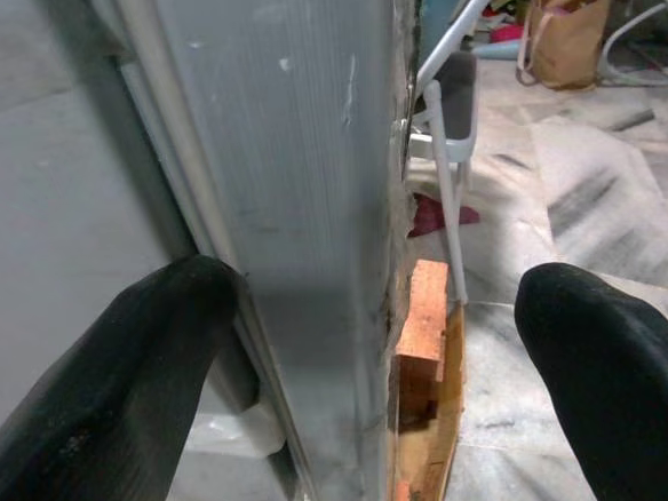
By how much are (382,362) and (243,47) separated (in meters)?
0.088

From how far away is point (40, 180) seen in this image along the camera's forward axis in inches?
3.14

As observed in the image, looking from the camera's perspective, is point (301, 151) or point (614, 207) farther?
point (614, 207)

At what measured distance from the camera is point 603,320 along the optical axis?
0.073 m

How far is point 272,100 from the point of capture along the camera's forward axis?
0.069m

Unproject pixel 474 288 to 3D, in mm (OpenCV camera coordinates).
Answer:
(298, 81, 991)

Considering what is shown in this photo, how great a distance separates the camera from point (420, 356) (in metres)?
0.724

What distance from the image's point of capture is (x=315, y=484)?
189 millimetres

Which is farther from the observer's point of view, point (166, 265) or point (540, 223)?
point (540, 223)

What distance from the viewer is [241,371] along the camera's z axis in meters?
0.128

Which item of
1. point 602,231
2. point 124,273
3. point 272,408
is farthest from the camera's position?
point 602,231

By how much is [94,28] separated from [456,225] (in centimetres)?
82.3

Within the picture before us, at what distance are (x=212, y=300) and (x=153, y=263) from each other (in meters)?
0.014

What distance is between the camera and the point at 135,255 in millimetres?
90

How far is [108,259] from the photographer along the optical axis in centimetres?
9.2

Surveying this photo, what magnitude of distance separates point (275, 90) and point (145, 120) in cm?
2.3

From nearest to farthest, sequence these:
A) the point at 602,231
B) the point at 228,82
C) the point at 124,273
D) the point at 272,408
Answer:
the point at 228,82 < the point at 124,273 < the point at 272,408 < the point at 602,231

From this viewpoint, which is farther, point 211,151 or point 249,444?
point 249,444

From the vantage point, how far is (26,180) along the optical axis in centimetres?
8.0

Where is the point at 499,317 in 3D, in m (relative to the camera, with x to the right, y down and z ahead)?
(0.337, 0.136, 0.949)

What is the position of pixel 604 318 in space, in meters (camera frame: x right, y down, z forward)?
(0.043, 0.011, 0.073)

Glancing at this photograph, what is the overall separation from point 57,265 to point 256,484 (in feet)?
0.438

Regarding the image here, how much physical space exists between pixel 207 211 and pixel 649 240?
48.38 inches
